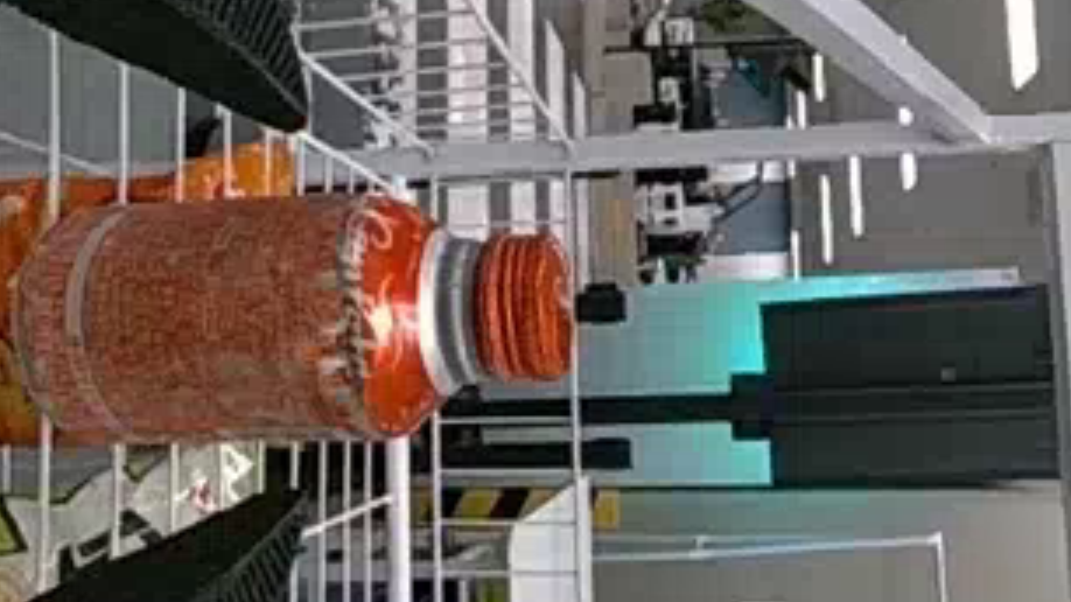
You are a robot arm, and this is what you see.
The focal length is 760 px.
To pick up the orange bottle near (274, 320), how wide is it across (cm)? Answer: around 5.7 centimetres
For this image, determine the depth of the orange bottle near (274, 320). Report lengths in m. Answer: around 0.171 metres
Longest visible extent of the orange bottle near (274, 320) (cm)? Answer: around 13.3 centimetres
